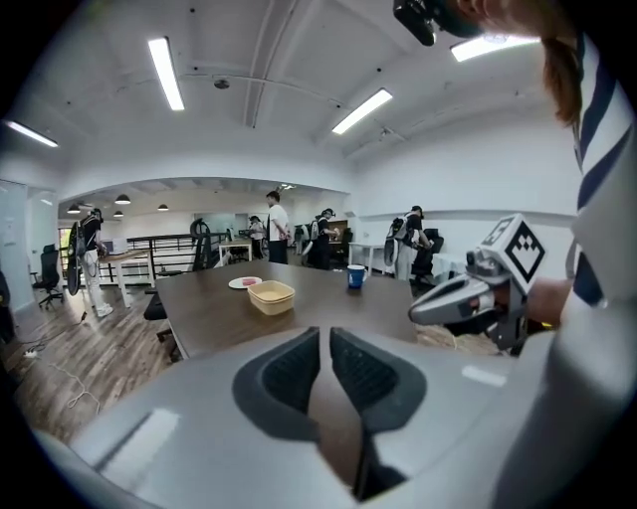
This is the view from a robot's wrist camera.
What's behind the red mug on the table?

The mug on the table is blue, not red.

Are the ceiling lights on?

Yes, the ceiling lights are on.

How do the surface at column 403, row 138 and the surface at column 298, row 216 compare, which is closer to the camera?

The surface at column 403, row 138.

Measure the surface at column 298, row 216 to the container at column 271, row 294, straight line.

19 ft.

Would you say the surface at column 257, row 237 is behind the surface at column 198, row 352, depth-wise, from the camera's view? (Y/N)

Y.

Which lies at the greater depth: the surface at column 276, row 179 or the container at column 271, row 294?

The surface at column 276, row 179.

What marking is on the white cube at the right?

It has a black and white checkered, code-like square marking.

